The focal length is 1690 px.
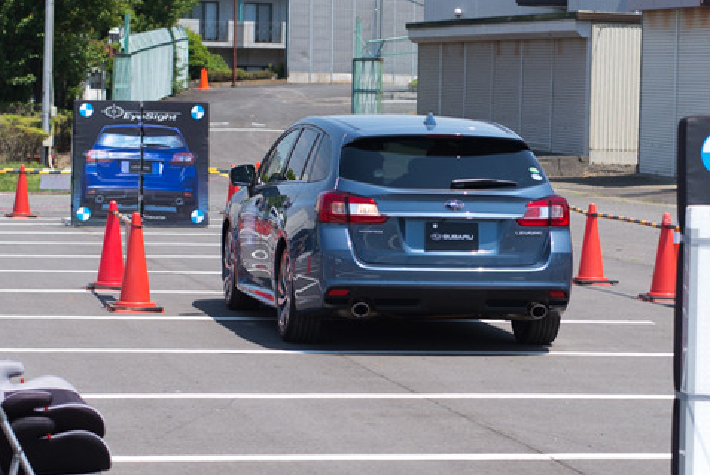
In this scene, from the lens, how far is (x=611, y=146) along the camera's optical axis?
42638 mm

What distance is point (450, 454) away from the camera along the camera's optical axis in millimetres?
9332

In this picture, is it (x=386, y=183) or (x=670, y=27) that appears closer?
(x=386, y=183)

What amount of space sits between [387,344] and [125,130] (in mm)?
11287

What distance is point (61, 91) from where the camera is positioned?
162ft

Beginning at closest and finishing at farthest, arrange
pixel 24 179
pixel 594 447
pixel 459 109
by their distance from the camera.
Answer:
1. pixel 594 447
2. pixel 24 179
3. pixel 459 109

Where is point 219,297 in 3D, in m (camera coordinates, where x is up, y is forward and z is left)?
(-0.59, 16.76, 1.34)

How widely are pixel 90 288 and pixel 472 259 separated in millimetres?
5698

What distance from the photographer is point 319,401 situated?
11.0m

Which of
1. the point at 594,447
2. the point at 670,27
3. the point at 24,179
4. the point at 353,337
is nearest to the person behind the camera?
the point at 594,447

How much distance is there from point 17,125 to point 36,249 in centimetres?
1862

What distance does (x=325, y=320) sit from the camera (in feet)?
46.4

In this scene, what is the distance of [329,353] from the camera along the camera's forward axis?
13160 millimetres

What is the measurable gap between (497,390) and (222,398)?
1.91 metres

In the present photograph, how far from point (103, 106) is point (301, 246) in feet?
38.7

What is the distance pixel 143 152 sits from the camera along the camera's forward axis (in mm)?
24309

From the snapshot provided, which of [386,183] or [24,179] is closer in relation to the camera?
[386,183]

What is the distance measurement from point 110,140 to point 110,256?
24.3ft

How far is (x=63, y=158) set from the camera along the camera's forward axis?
44.0 metres

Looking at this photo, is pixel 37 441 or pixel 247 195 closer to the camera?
pixel 37 441

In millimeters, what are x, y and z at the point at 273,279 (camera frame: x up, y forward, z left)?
(-345, 13972, 674)

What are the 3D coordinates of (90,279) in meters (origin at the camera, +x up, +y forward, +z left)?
(-0.45, 18.11, 2.82)

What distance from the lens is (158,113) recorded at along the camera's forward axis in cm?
2428
